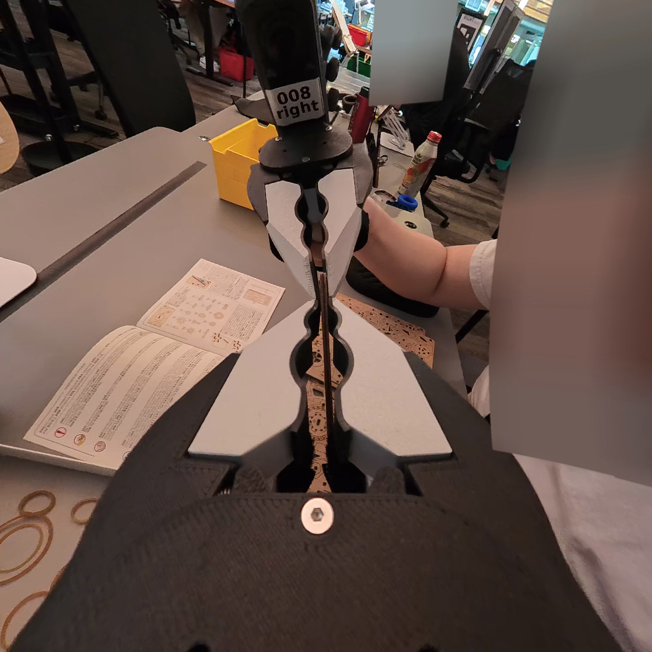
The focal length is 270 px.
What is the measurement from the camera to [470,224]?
267.1cm

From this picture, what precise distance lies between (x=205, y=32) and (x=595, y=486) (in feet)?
15.87

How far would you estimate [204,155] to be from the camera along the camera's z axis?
2.184ft

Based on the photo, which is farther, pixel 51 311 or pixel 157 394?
pixel 51 311

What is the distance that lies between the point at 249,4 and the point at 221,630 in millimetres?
244

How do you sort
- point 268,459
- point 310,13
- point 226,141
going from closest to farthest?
point 268,459
point 310,13
point 226,141

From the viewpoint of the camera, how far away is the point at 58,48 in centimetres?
271.7

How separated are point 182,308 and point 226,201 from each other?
0.30 m

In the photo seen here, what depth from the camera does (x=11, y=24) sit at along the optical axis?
118.5 centimetres

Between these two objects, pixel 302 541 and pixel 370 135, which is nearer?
pixel 302 541

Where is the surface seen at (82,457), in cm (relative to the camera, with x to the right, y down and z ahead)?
(-21.4, 11.6, 24.1)

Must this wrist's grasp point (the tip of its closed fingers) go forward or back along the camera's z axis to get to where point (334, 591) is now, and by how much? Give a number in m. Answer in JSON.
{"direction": "back", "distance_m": 0.111}

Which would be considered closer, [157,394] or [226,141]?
[157,394]

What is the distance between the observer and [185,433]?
69mm

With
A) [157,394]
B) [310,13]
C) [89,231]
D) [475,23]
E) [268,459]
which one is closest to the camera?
[268,459]

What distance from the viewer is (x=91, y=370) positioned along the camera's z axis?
10.56 inches

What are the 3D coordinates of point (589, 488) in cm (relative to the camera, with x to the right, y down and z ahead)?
(21.0, 13.0, 21.9)

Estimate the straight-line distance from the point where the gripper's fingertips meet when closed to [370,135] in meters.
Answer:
0.92

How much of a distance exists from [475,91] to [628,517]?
1929 mm

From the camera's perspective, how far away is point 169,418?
0.07m

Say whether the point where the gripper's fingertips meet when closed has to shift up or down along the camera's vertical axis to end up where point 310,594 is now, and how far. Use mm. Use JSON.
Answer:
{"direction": "down", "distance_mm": 55}

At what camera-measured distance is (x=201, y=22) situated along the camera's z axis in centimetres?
318.1

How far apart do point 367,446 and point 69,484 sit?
0.29 meters

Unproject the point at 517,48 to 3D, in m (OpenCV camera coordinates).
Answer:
(2.768, -4.021, 3.957)

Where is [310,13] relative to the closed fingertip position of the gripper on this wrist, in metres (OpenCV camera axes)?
(-0.008, -0.162, 0.002)

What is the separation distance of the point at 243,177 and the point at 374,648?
594 millimetres

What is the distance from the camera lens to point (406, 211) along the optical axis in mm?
765
